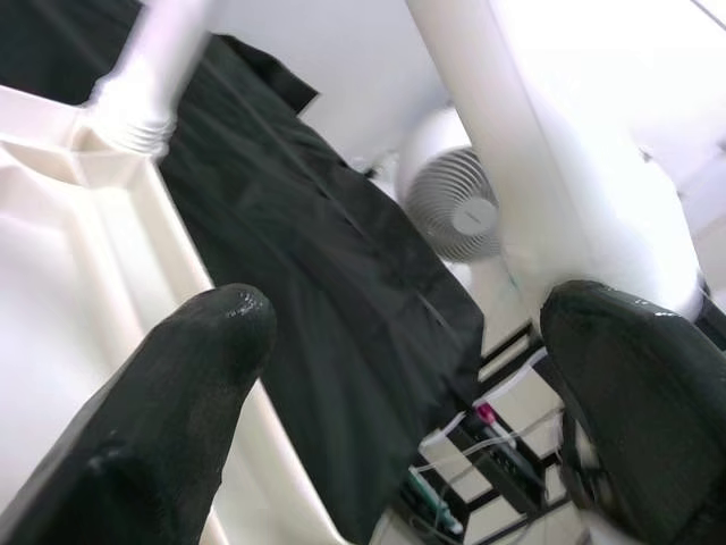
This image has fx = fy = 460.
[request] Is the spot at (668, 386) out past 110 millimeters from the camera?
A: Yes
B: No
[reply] B
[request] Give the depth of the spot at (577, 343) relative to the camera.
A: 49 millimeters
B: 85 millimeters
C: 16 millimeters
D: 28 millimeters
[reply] B
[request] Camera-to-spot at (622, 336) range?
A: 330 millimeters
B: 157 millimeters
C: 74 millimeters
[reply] C
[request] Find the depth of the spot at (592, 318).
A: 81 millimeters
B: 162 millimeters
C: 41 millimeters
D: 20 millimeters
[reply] A
